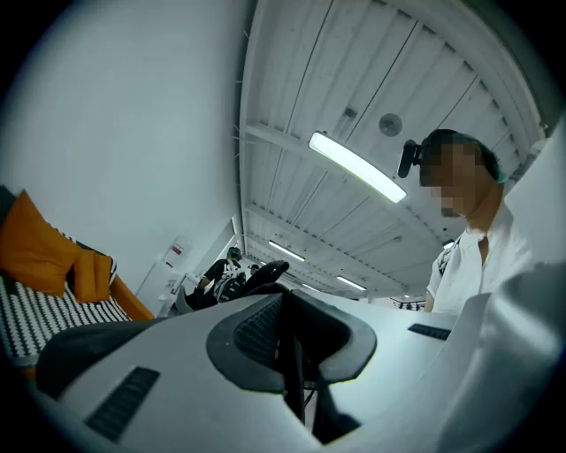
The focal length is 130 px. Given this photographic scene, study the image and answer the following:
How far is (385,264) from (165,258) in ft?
14.39

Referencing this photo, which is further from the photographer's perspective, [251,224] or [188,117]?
[251,224]

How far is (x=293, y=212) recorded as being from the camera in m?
2.85

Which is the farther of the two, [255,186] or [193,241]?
[255,186]

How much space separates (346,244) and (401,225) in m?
1.31

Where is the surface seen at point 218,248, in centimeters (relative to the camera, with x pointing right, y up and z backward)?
(-206.4, -69.2, -394.1)

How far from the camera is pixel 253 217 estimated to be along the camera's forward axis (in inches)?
149.36

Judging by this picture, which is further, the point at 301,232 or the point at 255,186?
the point at 301,232

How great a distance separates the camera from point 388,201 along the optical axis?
1.42m

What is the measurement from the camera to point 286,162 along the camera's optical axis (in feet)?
6.20

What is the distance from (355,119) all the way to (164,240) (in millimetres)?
2574

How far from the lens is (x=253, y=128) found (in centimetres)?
141.1

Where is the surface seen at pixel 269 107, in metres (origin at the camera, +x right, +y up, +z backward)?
(-0.178, 1.421, -1.277)

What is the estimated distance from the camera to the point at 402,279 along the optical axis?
298.2cm

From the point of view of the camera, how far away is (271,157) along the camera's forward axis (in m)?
1.92

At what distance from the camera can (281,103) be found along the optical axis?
119.1 cm

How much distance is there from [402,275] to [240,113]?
4.95m
